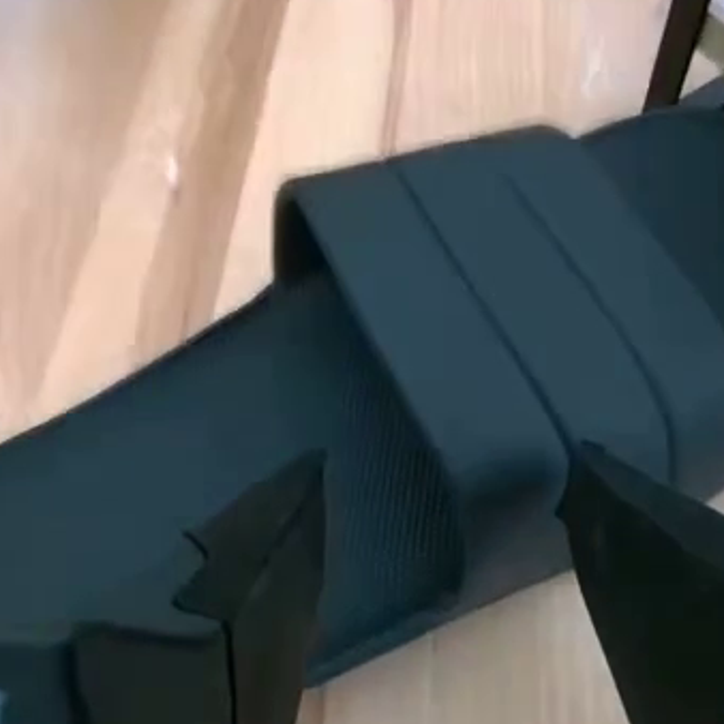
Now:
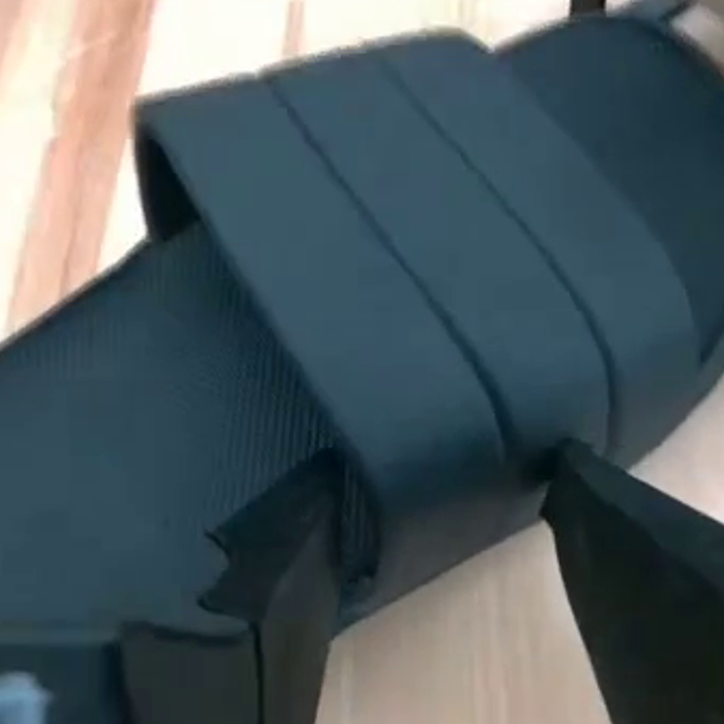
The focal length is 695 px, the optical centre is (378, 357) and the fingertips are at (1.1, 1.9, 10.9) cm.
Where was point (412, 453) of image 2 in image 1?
[492, 477]
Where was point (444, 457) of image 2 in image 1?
[519, 482]
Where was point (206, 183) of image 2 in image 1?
[339, 246]
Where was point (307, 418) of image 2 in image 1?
[409, 446]
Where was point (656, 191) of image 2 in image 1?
[723, 274]
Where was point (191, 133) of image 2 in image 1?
[330, 207]
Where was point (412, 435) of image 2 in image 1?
[492, 461]
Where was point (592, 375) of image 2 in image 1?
[651, 429]
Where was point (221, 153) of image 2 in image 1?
[358, 228]
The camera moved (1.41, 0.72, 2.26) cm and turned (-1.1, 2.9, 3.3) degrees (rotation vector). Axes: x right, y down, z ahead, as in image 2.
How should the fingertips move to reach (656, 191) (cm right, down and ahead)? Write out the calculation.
In image 1: (723, 274)
Lens distortion: small
Without the rotation = (723, 274) rotated by (1.1, -2.9, -3.3) degrees = (676, 244)
Parallax in y = 244 − 191 = 53 px
Pixels from centre = 244 − 357 = -113 px
Depth = (focal length × move down − pixels from centre × move ahead) / parallax = (695 × 0.72 − (-113) × 2.26) / 53 = (500.4 − (-255.38)) / 53 = 755.78 / 53 = 14.3 cm
Right of the camera = (x − centre x) × depth / focal length = (656 − 378) × 14.3 / 695 = 5.7 cm
Down from the camera = (y − centre y) × depth / focal length = (191 − 357) × 14.3 / 695 = -3.4 cm
From the fingertips = (right, down, depth) − fingertips = (5.7, -3.4, 14.3) − (1.1, 1.9, 10.9) = (4.6, -5.3, 3.4) cm
Between the fingers? no
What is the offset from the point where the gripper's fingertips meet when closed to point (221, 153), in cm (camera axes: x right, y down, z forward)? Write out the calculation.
In image 1: (358, 228)
Lens distortion: small
Without the rotation = (358, 228) rotated by (1.1, -2.9, -3.3) degrees = (315, 216)
Parallax in x = 315 − 221 = 94 px
Pixels from centre = 315 − 378 = -63 px
Depth = (focal length × move right − pixels from centre × move ahead) / parallax = (695 × 1.41 − (-63) × 2.26) / 94 = (979.95 − (-142.38)) / 94 = 1122.33 / 94 = 11.9 cm
Right of the camera = (x − centre x) × depth / focal length = (221 − 378) × 11.9 / 695 = -2.7 cm
Down from the camera = (y − centre y) × depth / focal length = (153 − 357) × 11.9 / 695 = -3.5 cm
From the fingertips = (right, down, depth) − fingertips = (-2.7, -3.5, 11.9) − (1.1, 1.9, 10.9) = (-3.8, -5.4, 1.0) cm
Between the fingers? no
